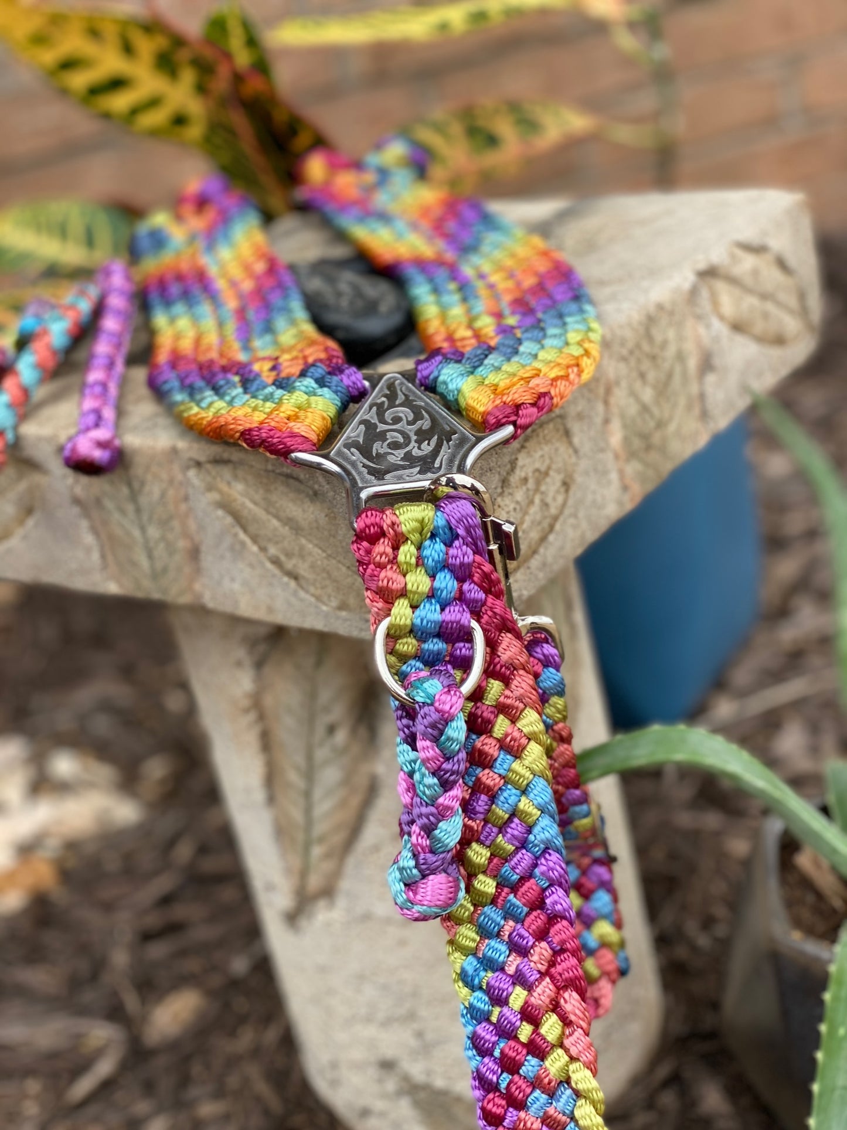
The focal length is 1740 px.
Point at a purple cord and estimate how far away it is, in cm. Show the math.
Pixel: (103, 376)
Edges: (89, 473), (121, 264)
Size in the image = √((121 − 89)² + (473 − 264)²) = 211 px
Real size ≈ 6.2 cm
Distance from the camera = focal length × real size ÷ size in the image = 1740 × 6.2 ÷ 211 = 51.1 cm
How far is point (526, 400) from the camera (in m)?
0.45
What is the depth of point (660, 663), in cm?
76.9
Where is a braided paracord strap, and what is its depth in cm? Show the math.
Pixel: (300, 372)
Edges: (147, 304), (591, 304)
Size in the image = 591 − 147 = 444 px
Real size ≈ 13.2 cm
Distance from the camera = focal length × real size ÷ size in the image = 1740 × 13.2 ÷ 444 = 51.7 cm
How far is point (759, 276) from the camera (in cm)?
54.8
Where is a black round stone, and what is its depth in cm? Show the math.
Pixel: (355, 307)
Edges: (298, 265), (399, 341)
Size in the image = √((399 − 298)² + (341 − 265)²) = 126 px
Real size ≈ 3.9 cm
Distance from the camera = focal length × real size ÷ size in the image = 1740 × 3.9 ÷ 126 = 53.9 cm
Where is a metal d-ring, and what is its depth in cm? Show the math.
Pixel: (401, 690)
Edges: (377, 663), (484, 662)
Size in the image = √((484 − 377)² + (663 − 662)²) = 107 px
Real size ≈ 2.6 cm
Distance from the camera = focal length × real size ÷ size in the image = 1740 × 2.6 ÷ 107 = 42.3 cm
